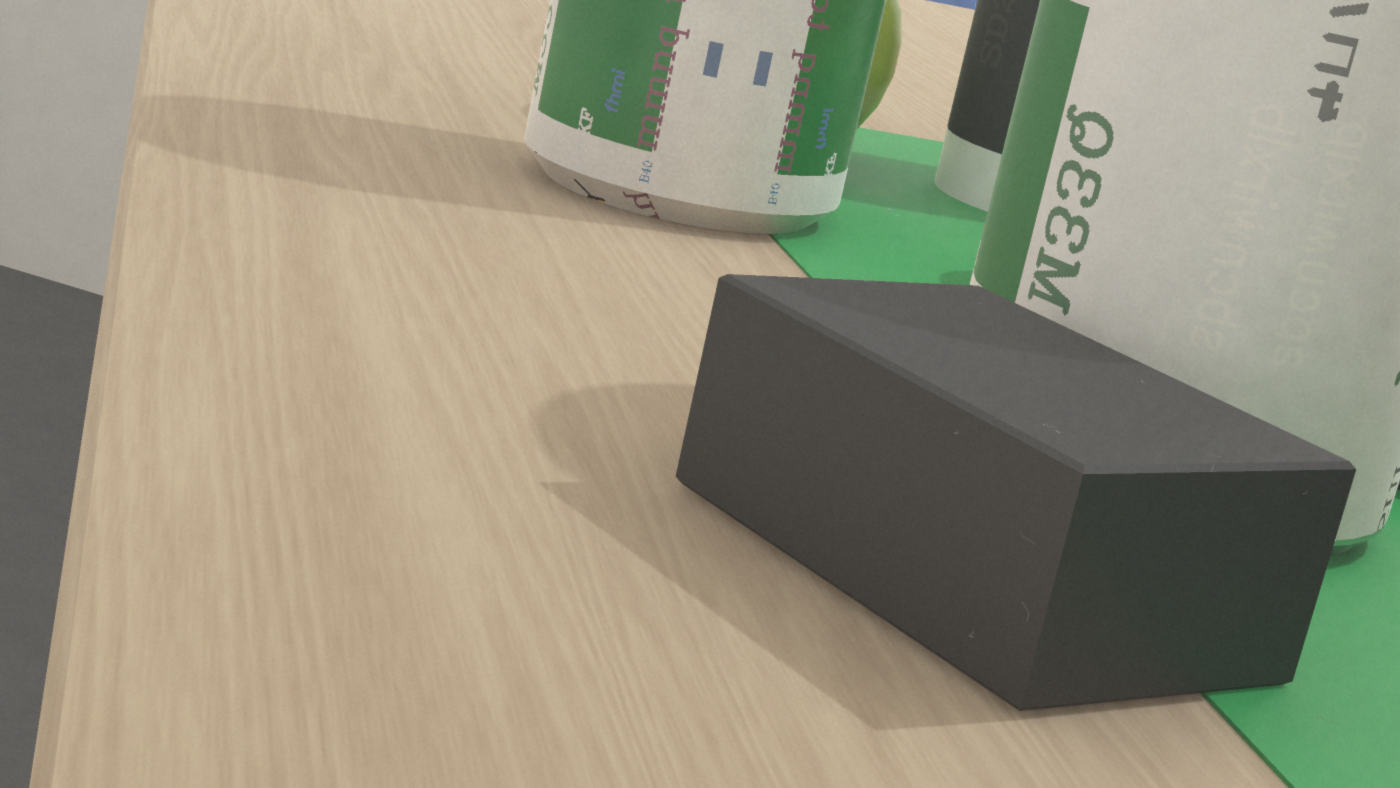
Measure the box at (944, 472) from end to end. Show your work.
True size ~ 9.0 cm
Edges: (701, 357), (1303, 641)
Size in pixels = sqrt((1303 - 701)**2 + (641 - 357)**2) = 666 px
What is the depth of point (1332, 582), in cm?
35.6
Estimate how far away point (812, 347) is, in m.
0.31
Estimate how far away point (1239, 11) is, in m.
0.33
